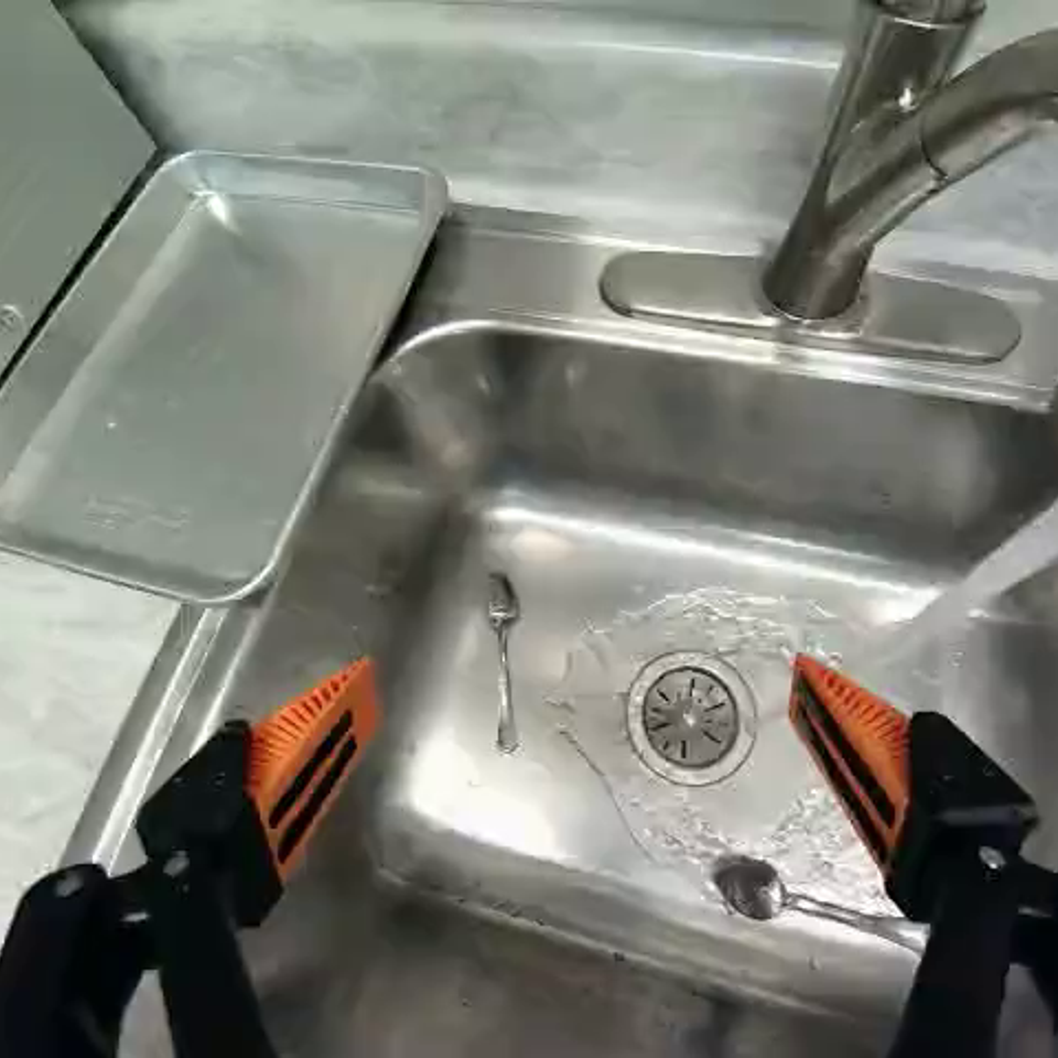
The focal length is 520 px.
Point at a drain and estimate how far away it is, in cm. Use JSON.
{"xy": [688, 704], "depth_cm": 44.5}
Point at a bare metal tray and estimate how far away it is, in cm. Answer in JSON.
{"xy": [150, 452], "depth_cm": 30.0}
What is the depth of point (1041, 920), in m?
0.097
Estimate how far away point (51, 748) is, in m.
0.254
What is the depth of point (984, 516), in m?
0.354
